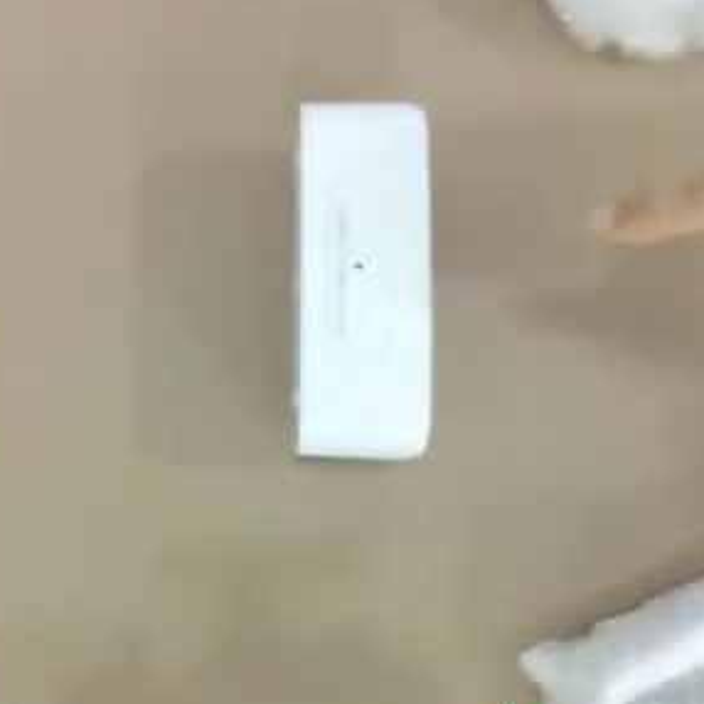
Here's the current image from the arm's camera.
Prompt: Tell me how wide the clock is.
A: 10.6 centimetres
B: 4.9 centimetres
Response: B

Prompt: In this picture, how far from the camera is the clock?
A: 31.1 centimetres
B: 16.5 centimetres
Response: A

